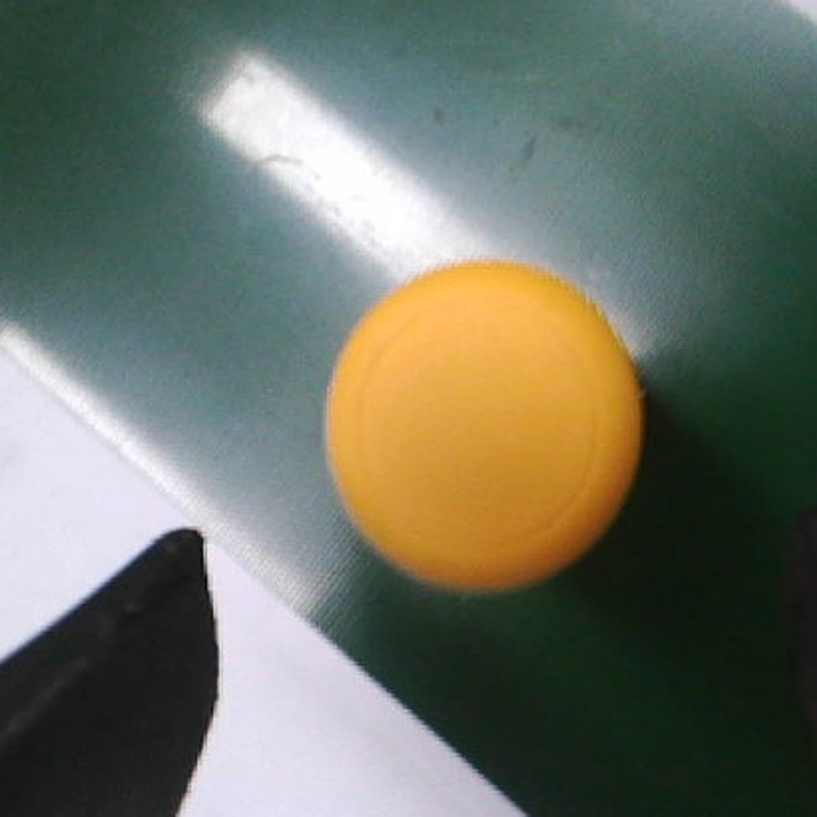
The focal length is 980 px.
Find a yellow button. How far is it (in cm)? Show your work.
Pixel: (483, 425)
Edge pixels: (486, 262), (486, 590)
Span in the image = 590 − 262 = 328 px
Real span ≈ 3.9 cm
Depth = focal length × real span ÷ span in the image = 980 × 3.9 ÷ 328 = 11.7 cm
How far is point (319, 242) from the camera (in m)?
0.194
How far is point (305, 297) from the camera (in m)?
0.193
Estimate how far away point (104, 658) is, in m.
0.085
